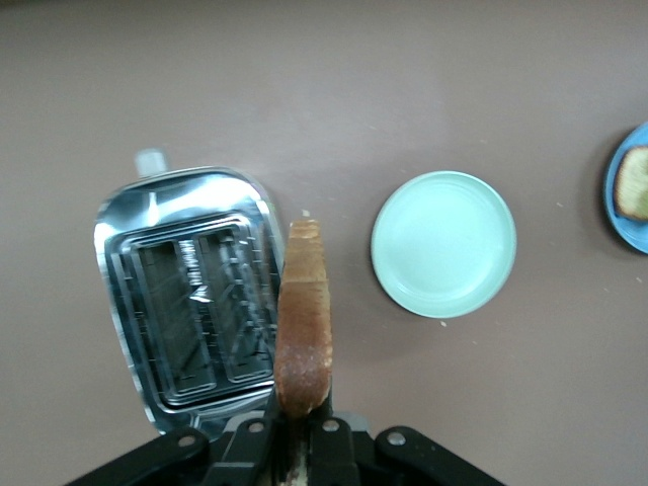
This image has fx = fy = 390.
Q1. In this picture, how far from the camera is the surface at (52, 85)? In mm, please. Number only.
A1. 476

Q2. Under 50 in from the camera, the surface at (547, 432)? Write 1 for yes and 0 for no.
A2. 1

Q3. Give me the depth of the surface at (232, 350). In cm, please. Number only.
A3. 35.9

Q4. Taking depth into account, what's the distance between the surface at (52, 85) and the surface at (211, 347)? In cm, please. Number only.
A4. 39.1

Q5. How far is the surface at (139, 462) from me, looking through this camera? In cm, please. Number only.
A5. 9.9

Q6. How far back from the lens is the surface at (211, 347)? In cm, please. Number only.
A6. 35.1

